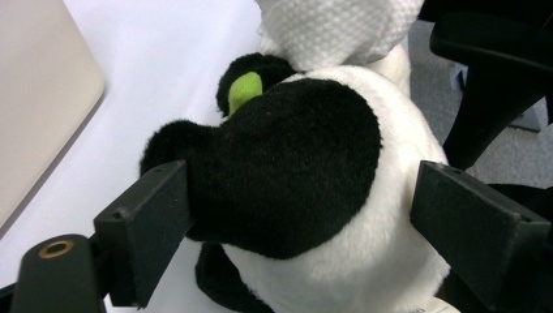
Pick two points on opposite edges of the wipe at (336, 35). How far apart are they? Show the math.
Actual size ≈ 8.1 cm
Opposite edges: (262, 35), (406, 35)
Size in pixels = 406 - 262 = 144 px
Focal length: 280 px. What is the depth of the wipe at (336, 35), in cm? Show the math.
Distance = focal length × actual size / size in pixels = 280 × 8.1 / 144 = 15.8 cm
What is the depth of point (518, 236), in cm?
5.9
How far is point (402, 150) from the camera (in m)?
0.123
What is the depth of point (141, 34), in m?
0.347
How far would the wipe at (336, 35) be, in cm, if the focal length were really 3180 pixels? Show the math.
Distance = focal length × actual size / size in pixels = 3180 × 8.1 / 144 = 178.9 cm
